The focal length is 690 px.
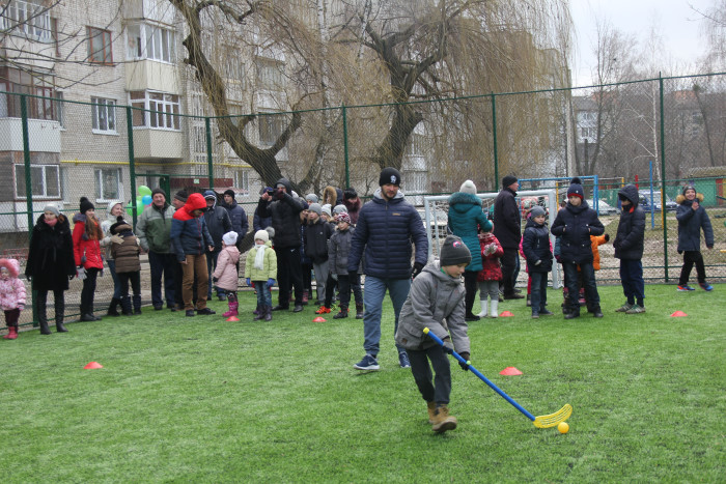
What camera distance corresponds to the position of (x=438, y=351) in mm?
5008

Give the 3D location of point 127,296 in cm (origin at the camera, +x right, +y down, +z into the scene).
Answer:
(-396, 92, 1153)

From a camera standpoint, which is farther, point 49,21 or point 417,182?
point 49,21

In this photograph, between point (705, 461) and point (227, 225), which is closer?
point (705, 461)

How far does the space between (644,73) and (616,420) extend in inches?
1526

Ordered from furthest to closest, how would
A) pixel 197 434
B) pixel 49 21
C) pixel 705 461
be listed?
pixel 49 21
pixel 197 434
pixel 705 461

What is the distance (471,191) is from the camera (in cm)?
955

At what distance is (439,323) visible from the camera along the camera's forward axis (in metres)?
5.01

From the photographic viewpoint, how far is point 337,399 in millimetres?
5895

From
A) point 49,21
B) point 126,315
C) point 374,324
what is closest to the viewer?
point 374,324

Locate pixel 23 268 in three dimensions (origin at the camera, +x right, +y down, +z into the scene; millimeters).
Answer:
(-6385, 507, 12922)

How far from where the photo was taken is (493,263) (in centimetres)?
979

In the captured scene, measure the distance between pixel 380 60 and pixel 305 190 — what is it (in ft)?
13.9

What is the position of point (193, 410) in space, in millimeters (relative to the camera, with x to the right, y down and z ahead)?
(-1416, 1412, 5742)

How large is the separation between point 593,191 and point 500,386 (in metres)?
15.7

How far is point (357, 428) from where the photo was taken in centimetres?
509

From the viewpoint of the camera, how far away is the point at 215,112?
15828mm

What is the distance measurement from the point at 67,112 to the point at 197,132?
334 centimetres

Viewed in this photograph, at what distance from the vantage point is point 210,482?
4.18m

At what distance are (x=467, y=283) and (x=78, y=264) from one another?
6005 mm

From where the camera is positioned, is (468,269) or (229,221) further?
(229,221)

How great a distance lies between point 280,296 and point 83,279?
3092mm

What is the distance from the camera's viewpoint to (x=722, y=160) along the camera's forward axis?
1265 cm
